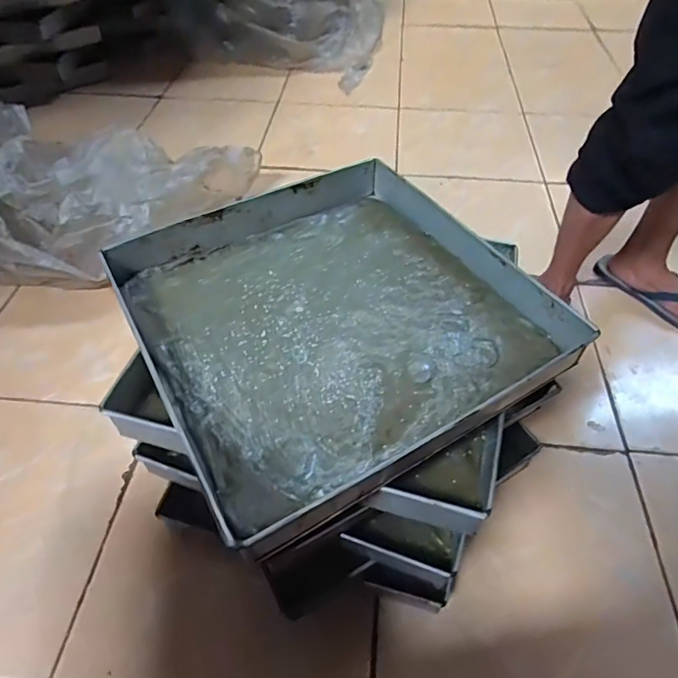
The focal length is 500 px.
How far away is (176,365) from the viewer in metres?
0.543

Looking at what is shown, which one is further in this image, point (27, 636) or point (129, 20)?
point (129, 20)

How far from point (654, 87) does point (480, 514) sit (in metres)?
0.653

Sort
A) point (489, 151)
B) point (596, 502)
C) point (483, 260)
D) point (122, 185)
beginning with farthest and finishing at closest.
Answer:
point (489, 151)
point (122, 185)
point (596, 502)
point (483, 260)

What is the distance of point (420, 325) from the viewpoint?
59.3 centimetres

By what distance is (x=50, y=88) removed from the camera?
1.712 metres

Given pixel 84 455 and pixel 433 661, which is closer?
pixel 433 661

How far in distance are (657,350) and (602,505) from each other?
15.28 inches

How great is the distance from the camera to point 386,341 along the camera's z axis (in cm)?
57.9

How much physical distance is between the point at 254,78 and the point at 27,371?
144.1 centimetres

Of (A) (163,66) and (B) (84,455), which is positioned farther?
(A) (163,66)

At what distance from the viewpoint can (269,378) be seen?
1.772 ft

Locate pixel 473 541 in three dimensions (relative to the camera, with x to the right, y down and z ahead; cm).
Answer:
(19.0, 28.8, 70.5)

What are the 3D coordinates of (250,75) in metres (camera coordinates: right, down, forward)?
(-0.342, -1.017, 1.918)

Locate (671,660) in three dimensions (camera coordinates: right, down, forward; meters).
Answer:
(0.420, 0.406, 0.627)

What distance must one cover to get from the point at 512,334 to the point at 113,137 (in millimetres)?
1046

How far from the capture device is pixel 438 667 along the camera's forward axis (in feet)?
2.034

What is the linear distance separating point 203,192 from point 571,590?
1049mm

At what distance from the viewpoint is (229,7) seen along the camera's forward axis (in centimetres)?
187.7

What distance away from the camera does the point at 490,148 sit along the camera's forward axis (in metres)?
1.570

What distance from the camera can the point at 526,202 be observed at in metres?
1.252

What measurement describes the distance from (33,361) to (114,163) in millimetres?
479

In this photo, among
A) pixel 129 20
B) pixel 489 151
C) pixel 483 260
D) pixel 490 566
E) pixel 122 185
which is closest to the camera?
pixel 483 260
